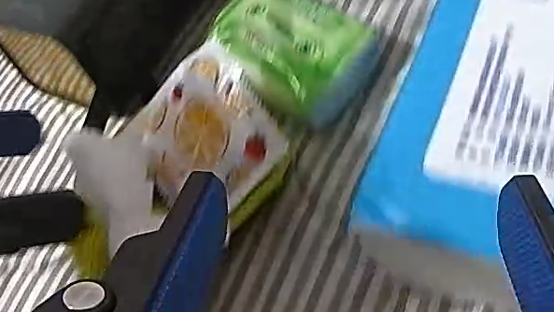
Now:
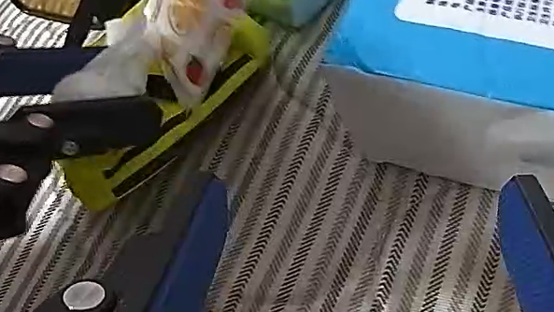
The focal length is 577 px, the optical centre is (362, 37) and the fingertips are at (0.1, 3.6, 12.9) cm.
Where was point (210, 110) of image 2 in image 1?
[235, 226]
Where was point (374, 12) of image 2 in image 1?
[401, 160]
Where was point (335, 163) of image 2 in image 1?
[360, 284]
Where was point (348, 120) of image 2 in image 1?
[374, 256]
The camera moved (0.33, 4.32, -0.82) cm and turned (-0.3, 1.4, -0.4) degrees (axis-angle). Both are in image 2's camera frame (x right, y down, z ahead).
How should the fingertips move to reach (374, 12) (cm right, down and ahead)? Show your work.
In image 1: (401, 160)
Lens distortion: small
Without the rotation = (401, 160) rotated by (0.3, -1.4, 0.4) degrees = (386, 157)
Shift in y = 157 − 12 = 145 px
Pixels from centre = 157 − 37 = 120 px
Depth = (focal length × move down − pixels from centre × move ahead) ÷ shift = (577 × 4.32 − 120 × (-0.82)) ÷ 145 = (2492.64 − (-98.4)) ÷ 145 = 2591.04 ÷ 145 = 17.9 cm
Right of the camera = (x − centre x) × depth ÷ focal length = (374 − 362) × 17.9 ÷ 577 = 0.4 cm
Down from the camera = (y − centre y) × depth ÷ focal length = (12 − 37) × 17.9 ÷ 577 = -0.8 cm
From the fingertips = (right, down, depth) − fingertips = (0.4, -0.8, 17.9) − (0.1, 3.6, 12.9) = (0.3, -4.4, 5.0) cm
Would closing now pinch that exact spot? no
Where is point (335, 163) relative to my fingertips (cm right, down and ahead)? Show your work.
In image 1: (360, 284)
Lens distortion: too large to triangulate
Estimated depth ≈ 21.2 cm
Right of the camera = (x − centre x) × depth ÷ focal length = (335 − 362) × 21.2 ÷ 577 = -1.0 cm
Down from the camera = (y − centre y) × depth ÷ focal length = (163 − 37) × 21.2 ÷ 577 = 4.6 cm
From the fingertips = (right, down, depth) − fingertips = (-1.0, 4.6, 21.2) − (0.1, 3.6, 12.9) = (-1.1, 1.0, 8.3) cm
Would closing now pinch that exact spot? no
